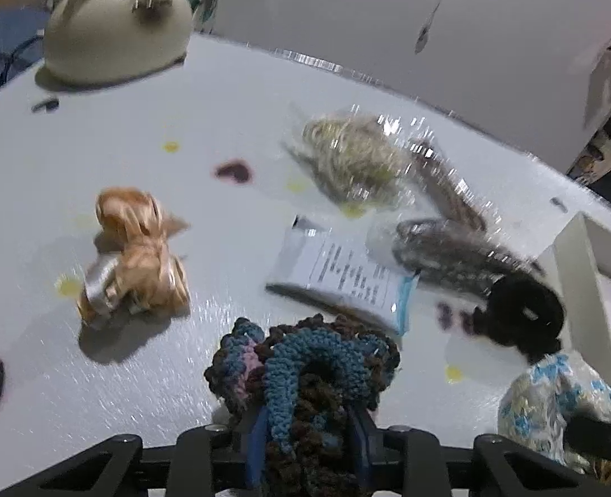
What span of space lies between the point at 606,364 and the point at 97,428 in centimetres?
35.1

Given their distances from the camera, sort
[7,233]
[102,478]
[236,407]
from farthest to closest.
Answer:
1. [7,233]
2. [236,407]
3. [102,478]

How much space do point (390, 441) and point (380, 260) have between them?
0.217 m

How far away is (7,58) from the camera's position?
55.8 cm

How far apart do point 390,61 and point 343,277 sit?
0.983 m

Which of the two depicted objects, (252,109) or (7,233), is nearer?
(7,233)

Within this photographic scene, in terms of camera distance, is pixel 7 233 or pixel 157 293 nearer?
pixel 157 293

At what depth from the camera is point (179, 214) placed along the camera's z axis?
292 millimetres

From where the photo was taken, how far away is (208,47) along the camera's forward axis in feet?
1.641

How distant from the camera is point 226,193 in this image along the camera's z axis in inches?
12.55

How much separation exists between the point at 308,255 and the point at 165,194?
11.7 cm

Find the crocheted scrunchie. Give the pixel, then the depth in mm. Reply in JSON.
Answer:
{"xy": [304, 381], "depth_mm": 141}

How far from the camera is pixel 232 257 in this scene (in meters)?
0.278

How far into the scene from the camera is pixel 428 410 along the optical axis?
0.238 m

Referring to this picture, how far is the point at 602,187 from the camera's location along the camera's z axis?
45.67 inches

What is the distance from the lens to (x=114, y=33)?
0.351 metres

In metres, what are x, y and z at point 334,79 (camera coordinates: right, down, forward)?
(0.037, -0.223, 0.517)

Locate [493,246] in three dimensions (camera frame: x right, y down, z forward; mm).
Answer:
(156, -6, 323)
